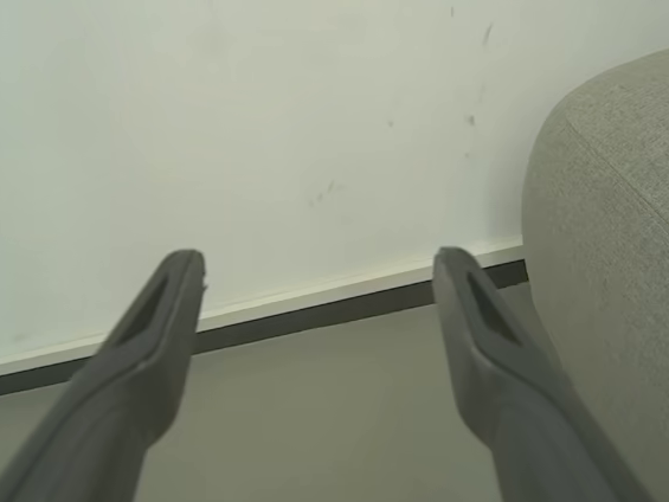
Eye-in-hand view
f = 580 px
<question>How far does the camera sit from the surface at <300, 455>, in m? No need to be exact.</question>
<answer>The surface at <300, 455> sits about 0.65 m away.</answer>
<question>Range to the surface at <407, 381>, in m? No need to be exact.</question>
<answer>Roughly 0.69 m.</answer>
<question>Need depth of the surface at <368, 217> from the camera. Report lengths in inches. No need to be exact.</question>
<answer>Estimated at 28 in.</answer>
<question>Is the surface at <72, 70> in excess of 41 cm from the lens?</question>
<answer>Yes</answer>
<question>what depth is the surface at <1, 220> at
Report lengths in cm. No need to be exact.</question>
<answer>The depth is 71 cm.</answer>
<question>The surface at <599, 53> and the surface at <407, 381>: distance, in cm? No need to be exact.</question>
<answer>About 42 cm, straight-line.</answer>
